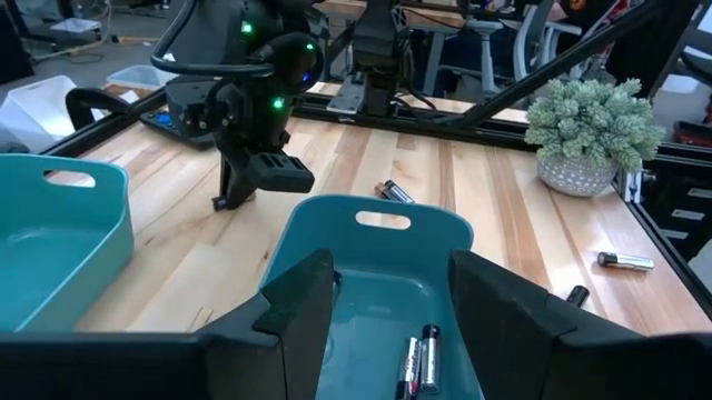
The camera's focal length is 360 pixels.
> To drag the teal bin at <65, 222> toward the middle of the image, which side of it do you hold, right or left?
Right
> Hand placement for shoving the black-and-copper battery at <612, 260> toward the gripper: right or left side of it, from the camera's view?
Right
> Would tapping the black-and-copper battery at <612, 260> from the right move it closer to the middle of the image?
Yes
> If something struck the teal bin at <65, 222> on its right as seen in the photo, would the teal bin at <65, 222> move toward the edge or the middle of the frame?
The edge
